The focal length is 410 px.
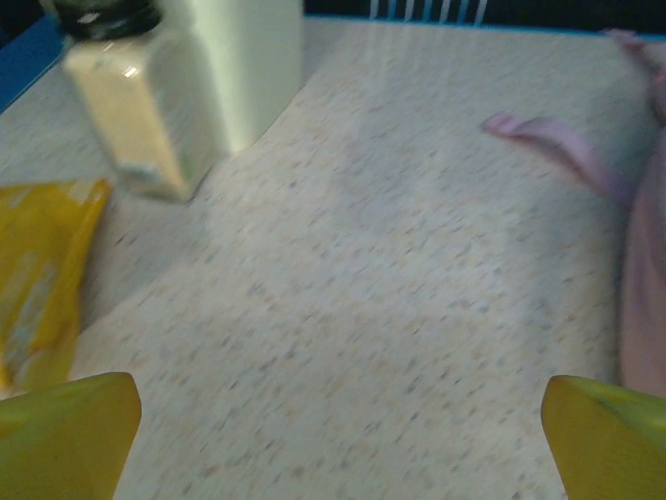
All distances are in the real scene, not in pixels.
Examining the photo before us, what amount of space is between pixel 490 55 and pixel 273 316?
31.4 cm

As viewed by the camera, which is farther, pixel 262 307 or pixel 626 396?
pixel 262 307

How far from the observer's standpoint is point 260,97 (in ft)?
0.847

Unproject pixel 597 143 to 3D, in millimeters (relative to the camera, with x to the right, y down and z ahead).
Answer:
(185, -74, 280)

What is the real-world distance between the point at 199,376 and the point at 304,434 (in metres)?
0.051

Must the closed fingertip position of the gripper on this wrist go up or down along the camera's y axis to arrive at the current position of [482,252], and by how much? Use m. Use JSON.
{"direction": "up", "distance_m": 0.033}

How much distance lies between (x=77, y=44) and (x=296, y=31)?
0.505 ft

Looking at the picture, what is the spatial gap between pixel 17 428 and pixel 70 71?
16.4cm

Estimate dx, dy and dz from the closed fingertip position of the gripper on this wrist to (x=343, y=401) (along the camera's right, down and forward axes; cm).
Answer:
(0.3, 2.8, 7.3)

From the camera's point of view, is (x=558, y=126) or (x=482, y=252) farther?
(x=558, y=126)

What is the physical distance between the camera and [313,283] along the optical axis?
203mm

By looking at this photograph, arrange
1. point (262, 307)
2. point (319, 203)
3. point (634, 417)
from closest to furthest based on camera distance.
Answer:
point (634, 417) → point (262, 307) → point (319, 203)

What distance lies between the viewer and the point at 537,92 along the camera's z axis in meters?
0.321

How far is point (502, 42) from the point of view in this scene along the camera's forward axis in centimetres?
37.7

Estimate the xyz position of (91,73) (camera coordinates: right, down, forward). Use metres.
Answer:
(-0.106, -0.077, 0.176)

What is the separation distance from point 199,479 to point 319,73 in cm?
29.7

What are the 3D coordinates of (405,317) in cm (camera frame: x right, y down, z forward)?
(3.4, 3.2, 19.1)

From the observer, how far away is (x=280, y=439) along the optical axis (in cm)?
15.7

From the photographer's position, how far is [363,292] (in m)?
0.200

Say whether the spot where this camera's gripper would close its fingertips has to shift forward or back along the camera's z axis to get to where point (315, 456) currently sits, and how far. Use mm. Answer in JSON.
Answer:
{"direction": "forward", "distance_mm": 60}

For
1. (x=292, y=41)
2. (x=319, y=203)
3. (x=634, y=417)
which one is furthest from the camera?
(x=292, y=41)

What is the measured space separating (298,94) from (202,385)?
0.752 ft

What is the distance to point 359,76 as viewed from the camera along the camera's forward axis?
331 millimetres

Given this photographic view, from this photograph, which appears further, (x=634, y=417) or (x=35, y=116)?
(x=35, y=116)

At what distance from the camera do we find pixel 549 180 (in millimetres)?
254

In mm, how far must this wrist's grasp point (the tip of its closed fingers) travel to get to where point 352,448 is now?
75

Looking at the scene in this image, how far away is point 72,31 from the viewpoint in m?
0.164
